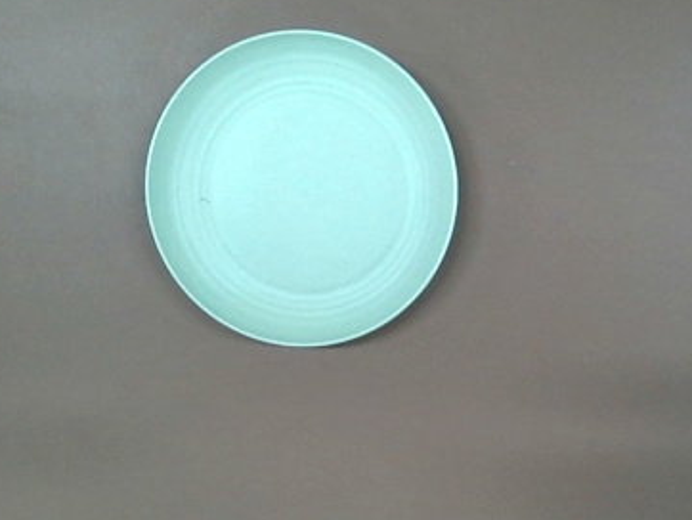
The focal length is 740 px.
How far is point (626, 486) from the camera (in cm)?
56.9
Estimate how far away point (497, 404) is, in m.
0.565
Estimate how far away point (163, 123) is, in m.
0.530
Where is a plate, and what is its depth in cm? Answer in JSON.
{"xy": [304, 178], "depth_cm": 54.7}
